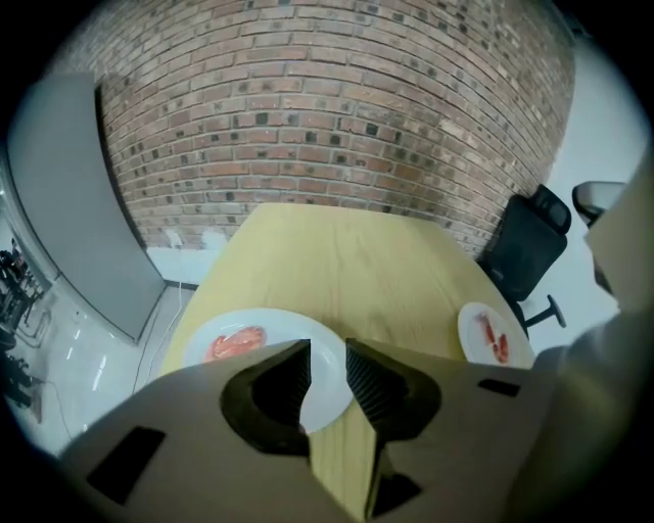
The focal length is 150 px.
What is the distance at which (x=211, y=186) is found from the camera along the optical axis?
526 millimetres

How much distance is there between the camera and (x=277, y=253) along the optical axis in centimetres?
26.6

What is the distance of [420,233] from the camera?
396 mm

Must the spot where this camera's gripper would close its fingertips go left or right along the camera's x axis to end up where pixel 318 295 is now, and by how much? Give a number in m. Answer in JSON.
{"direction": "left", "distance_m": 0.023}

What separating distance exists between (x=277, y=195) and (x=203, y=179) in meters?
0.34

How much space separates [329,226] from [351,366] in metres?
0.30

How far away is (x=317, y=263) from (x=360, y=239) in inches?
4.88

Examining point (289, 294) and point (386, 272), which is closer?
point (289, 294)

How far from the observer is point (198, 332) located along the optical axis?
5.24 inches

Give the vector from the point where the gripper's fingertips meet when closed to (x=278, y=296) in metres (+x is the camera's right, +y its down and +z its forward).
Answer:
(-0.076, -0.007, 0.091)

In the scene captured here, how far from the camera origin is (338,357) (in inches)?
5.53

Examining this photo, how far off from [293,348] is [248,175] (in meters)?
0.66

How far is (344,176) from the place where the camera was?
548 millimetres

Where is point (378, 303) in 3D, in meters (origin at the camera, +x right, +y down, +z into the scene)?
(0.071, 0.059, 0.211)

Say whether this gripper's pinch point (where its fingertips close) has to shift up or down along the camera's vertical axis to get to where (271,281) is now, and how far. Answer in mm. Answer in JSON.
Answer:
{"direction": "up", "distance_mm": 26}

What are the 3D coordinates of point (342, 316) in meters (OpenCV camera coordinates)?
(0.018, 0.068, 0.191)

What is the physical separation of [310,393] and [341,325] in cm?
8.5

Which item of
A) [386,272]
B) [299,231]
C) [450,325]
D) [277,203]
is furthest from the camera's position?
[277,203]

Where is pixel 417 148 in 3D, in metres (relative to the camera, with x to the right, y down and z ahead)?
(0.338, -0.438, 0.462)

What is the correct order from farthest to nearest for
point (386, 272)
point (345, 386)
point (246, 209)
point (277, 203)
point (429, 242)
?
point (246, 209) > point (277, 203) > point (429, 242) > point (386, 272) > point (345, 386)

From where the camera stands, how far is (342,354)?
0.462 ft

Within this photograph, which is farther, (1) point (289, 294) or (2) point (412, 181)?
(2) point (412, 181)

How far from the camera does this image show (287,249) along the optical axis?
27.7 cm

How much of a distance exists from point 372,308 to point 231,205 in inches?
27.92

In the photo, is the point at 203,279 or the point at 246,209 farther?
the point at 246,209

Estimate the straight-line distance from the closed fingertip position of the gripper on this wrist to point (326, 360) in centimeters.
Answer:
5.6

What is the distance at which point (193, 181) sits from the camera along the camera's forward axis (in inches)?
19.51
